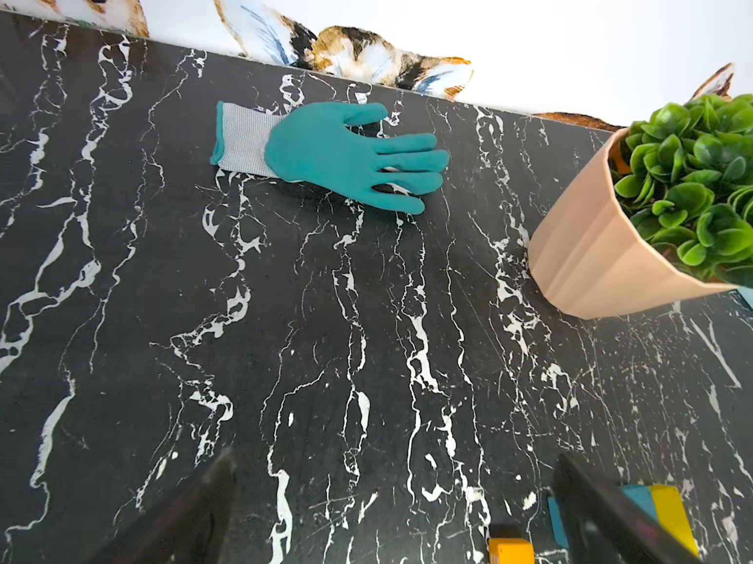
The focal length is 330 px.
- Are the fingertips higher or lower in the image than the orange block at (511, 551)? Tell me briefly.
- In the image, the fingertips appear higher than the orange block at (511, 551).
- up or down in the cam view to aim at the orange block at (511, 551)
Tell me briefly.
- Move the hand down.
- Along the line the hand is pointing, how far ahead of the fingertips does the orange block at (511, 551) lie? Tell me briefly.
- 2.5 inches forward.
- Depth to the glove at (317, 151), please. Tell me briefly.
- 11.8 inches from the camera.
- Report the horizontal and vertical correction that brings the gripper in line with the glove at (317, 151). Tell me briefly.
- Move 3.0 inches left and 2.2 inches up.
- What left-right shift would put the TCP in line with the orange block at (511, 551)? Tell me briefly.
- I'd say 3.1 inches right.
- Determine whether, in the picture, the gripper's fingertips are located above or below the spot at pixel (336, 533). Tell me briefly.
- In the picture, the gripper's fingertips are above the spot at pixel (336, 533).
